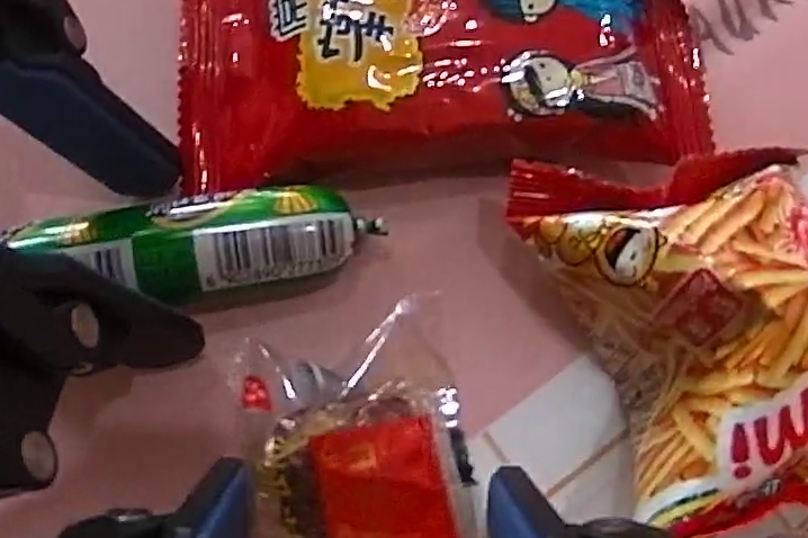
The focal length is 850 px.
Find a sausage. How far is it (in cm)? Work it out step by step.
Location: (206, 248)
Endpoints: (188, 200), (201, 301)
Span in the image = √((201 - 188)² + (301 - 200)²) = 102 px
Physical span ≈ 2.2 cm
Depth = focal length · physical span / span in the image = 850 · 2.2 / 102 = 18.3 cm
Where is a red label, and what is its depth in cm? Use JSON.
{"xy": [385, 508], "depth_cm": 14.2}
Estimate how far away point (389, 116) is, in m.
0.183
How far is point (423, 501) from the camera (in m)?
0.141
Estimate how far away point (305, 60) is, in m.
0.186
